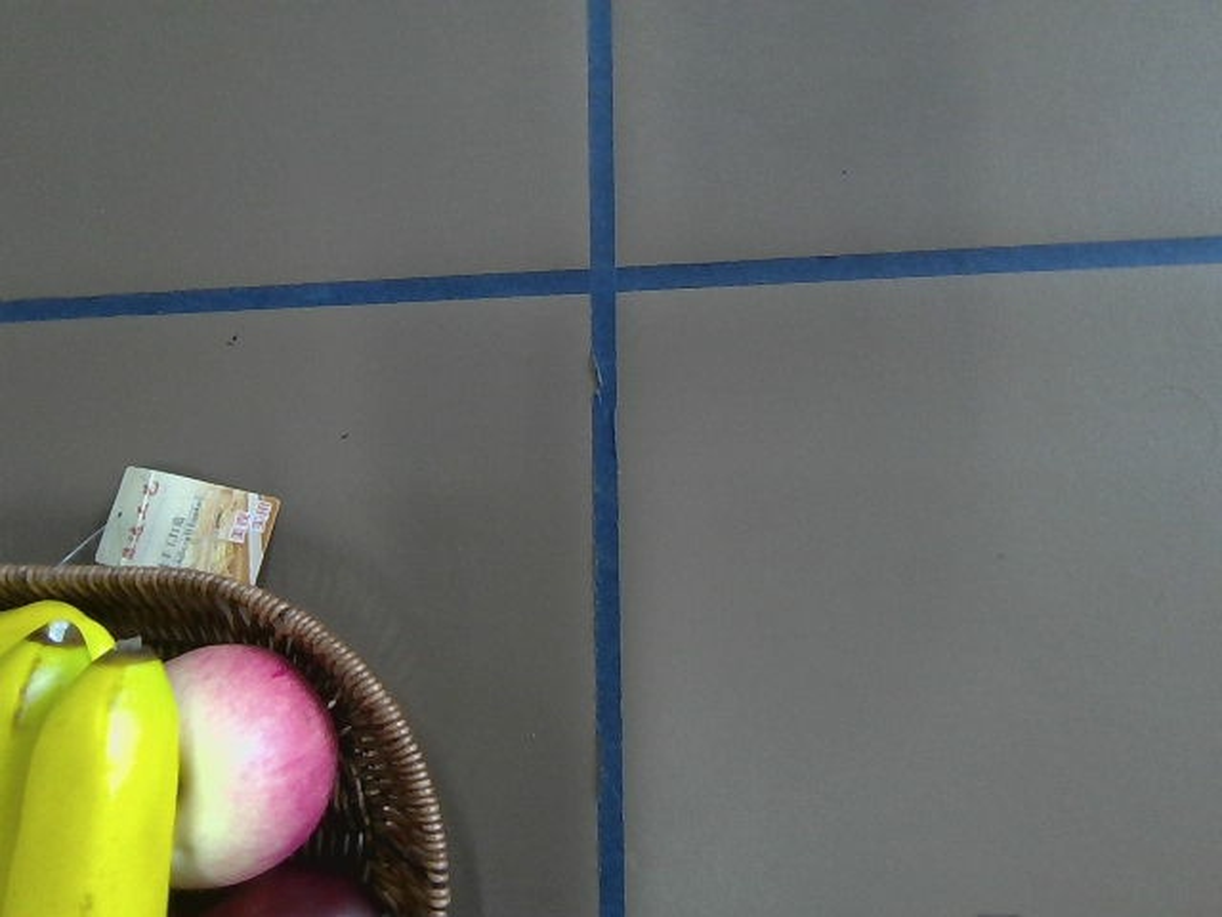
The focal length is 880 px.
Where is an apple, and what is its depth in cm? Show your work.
Location: (256, 730)
Edges: (250, 645), (256, 874)
Size in pixels = sqrt((256 - 250)^2 + (874 - 645)^2) = 229 px
Real size ≈ 7.8 cm
Depth = focal length * real size / size in pixels = 880 * 7.8 / 229 = 30.0 cm
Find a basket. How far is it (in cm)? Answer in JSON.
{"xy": [379, 835], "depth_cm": 35.0}
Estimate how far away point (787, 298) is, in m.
0.35
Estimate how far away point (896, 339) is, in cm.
34.3
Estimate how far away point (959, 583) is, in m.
0.34
